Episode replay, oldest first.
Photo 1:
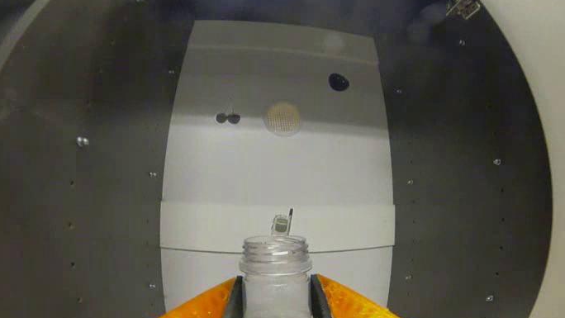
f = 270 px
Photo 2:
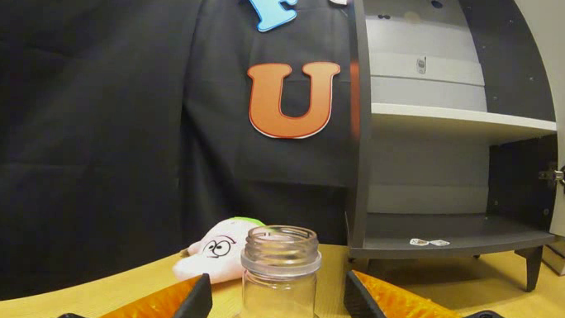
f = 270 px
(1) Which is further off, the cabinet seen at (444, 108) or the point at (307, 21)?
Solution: the point at (307, 21)
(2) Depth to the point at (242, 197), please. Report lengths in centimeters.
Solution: 88.0 cm
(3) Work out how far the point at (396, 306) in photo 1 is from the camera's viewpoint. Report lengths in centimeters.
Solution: 32.6 cm
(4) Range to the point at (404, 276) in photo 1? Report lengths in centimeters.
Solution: 32.8 cm
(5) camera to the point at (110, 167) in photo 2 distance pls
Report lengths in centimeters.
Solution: 67.2 cm
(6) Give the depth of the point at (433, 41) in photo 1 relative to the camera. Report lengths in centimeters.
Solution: 28.0 cm
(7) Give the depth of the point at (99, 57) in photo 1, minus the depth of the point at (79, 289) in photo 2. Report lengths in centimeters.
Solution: -19.4 cm
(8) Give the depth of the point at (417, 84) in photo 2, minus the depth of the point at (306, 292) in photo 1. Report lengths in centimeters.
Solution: 44.8 cm
